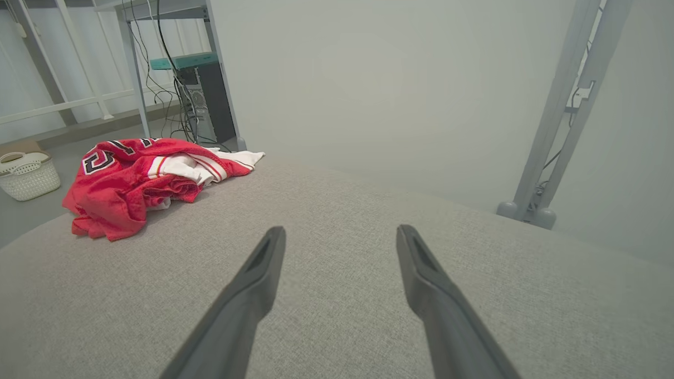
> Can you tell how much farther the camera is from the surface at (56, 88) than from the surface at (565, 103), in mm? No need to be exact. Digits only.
1208
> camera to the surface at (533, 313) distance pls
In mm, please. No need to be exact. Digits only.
214
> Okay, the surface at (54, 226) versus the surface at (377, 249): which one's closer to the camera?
surface at (377, 249)
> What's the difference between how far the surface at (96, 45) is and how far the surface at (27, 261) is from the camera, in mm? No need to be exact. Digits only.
1536
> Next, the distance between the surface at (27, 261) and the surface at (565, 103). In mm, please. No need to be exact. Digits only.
859
